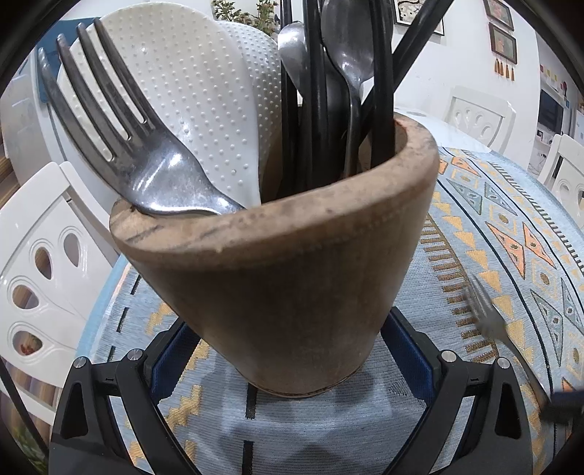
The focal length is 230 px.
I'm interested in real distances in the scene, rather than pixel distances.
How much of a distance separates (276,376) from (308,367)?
1.6cm

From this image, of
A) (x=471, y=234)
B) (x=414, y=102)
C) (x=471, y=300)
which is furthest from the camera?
(x=414, y=102)

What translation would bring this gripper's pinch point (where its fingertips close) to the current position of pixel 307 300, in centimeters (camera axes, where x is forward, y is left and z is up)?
(-9.1, -0.3, 2.5)

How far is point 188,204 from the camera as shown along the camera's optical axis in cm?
5.1

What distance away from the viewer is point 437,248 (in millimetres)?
174

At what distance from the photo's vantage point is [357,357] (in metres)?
0.086

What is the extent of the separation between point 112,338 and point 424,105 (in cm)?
129.1

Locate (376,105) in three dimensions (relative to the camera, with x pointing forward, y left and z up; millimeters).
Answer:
(55, -26, 42)

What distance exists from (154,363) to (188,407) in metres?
0.072

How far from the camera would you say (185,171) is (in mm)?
51

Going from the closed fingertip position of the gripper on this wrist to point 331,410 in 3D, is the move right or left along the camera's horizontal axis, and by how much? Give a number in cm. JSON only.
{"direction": "right", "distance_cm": 2.3}

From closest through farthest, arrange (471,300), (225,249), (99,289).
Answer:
(225,249) → (471,300) → (99,289)

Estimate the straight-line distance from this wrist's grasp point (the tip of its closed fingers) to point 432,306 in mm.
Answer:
104

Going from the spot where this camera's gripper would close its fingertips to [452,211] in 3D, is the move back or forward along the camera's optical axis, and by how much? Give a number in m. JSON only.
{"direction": "forward", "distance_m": 0.077}

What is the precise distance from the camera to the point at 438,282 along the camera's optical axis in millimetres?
148

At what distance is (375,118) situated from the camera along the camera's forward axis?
0.186 ft

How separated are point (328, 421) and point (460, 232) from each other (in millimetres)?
210

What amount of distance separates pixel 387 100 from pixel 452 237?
0.614 feet

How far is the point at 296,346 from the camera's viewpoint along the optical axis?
0.175 ft

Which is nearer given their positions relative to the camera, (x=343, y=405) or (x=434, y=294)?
(x=343, y=405)

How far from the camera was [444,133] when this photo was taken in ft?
1.580

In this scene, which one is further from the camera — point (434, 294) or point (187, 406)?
point (434, 294)

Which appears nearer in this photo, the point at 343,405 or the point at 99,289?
the point at 343,405

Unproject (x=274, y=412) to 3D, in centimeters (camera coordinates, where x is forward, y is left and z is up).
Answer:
(10.1, 0.9, -9.5)

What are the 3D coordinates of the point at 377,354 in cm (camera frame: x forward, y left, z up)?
(12.0, -5.4, -6.8)

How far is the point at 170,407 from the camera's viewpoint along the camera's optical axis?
0.101 m

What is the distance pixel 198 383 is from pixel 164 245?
12.8cm
